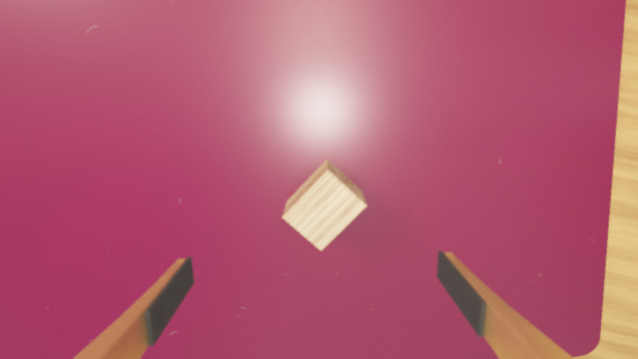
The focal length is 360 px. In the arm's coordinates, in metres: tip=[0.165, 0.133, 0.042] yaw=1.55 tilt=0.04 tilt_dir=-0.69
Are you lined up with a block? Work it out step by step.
Block: pixel (324, 205)
Going straight down, the gripper lands at: (317, 210)
Offset right in the picture ≈ 0.004 m
Offset up in the picture ≈ 0.002 m
Picture right, in the arm's axes = (cos(yaw), sin(yaw)) = (cos(1.55), sin(1.55)) = (0.021, 1.000)
Picture up, in the arm's axes = (-sin(yaw), cos(yaw)) = (-1.000, 0.021)
Move = offset right × picture right + offset up × picture up = 0.004 × (0.021, 1.000) + 0.002 × (-1.000, 0.021) = (-0.002, 0.004) m
Target = tip + move = (0.165, 0.133) + (-0.002, 0.004) = (0.163, 0.137) m
Distance to move = √((-0.002)² + 0.004²) = 0.004 m
Lined up (within 0.02 m)? 0.004 < 0.02, so yes
